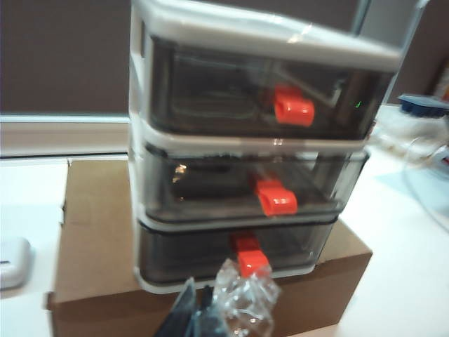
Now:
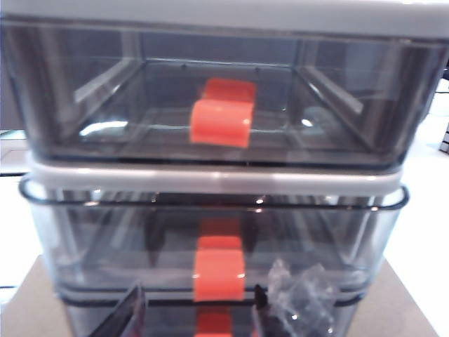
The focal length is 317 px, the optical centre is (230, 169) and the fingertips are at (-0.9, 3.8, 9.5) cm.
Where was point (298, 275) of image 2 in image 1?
[303, 208]
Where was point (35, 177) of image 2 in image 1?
[157, 142]
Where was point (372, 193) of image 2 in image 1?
[348, 152]
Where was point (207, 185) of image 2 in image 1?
[269, 148]
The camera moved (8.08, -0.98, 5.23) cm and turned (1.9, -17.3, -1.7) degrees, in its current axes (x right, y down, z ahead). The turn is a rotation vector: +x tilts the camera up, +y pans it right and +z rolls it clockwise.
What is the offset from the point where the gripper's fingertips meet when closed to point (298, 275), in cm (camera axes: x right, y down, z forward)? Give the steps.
Same point in image 1: (303, 208)
Lens distortion: small
With the camera's turn undone = (303, 208) rotated by (-1.9, 17.3, 1.7) degrees = (414, 229)
Disparity in x = 414 - 298 = 116 px
Pixels from centre = 414 - 230 = 184 px
Depth = (focal length * move right - pixels from centre * move ahead) / disparity = (317 * 8.08 - 184 * 5.23) / 116 = (2561.36 - 962.32) / 116 = 1599.04 / 116 = 13.8 cm
Right of the camera = (x - centre x) * depth / focal length = (298 - 230) * 13.8 / 317 = 3.0 cm
Down from the camera = (y - centre y) * depth / focal length = (275 - 169) * 13.8 / 317 = 4.6 cm
From the fingertips = (right, down, depth) - fingertips = (3.0, 4.6, 13.8) - (-0.9, 3.8, 9.5) = (3.9, 0.8, 4.3) cm
Is that point where the fingertips would close? no
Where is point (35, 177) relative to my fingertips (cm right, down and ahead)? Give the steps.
Same point in image 1: (157, 142)
Lens distortion: small
With the camera's turn undone = (157, 142) rotated by (-1.9, 17.3, 1.7) degrees = (255, 152)
Disparity in x = 255 - 35 = 220 px
Pixels from centre = 255 - 230 = 25 px
Depth = (focal length * move right - pixels from centre * move ahead) / disparity = (317 * 8.08 - 25 * 5.23) / 220 = (2561.36 - 130.75) / 220 = 2430.61 / 220 = 11.0 cm
Right of the camera = (x - centre x) * depth / focal length = (35 - 230) * 11.0 / 317 = -6.8 cm
Down from the camera = (y - centre y) * depth / focal length = (177 - 169) * 11.0 / 317 = 0.3 cm
From the fingertips = (right, down, depth) - fingertips = (-6.8, 0.3, 11.0) - (-0.9, 3.8, 9.5) = (-5.9, -3.5, 1.5) cm
Is that point where the fingertips would close? no
